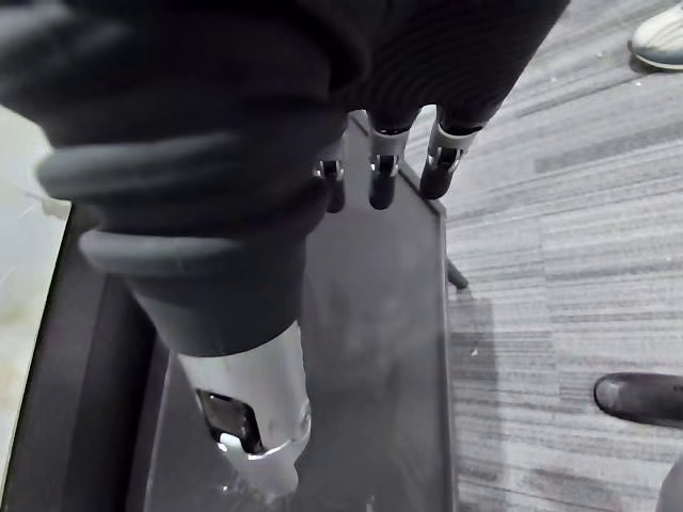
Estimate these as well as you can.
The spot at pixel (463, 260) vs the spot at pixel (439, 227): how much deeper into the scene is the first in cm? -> From the camera, the spot at pixel (463, 260) is more distant than the spot at pixel (439, 227) by 25.3 cm.
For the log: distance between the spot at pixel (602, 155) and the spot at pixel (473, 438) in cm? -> The straight-line distance between the spot at pixel (602, 155) and the spot at pixel (473, 438) is 56.5 cm.
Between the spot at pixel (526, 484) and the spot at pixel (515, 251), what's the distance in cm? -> The Euclidean distance from the spot at pixel (526, 484) to the spot at pixel (515, 251) measures 40.2 cm.
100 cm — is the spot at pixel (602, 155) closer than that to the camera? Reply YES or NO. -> YES
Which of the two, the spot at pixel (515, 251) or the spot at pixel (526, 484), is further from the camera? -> Checking the spot at pixel (515, 251) against the spot at pixel (526, 484), the farther from the camera turns out to be the spot at pixel (515, 251).
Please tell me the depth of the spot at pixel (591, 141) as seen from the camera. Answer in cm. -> The spot at pixel (591, 141) is at a depth of 59.6 cm.
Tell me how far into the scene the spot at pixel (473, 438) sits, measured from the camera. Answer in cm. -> The photo places the spot at pixel (473, 438) at a depth of 59.3 cm.
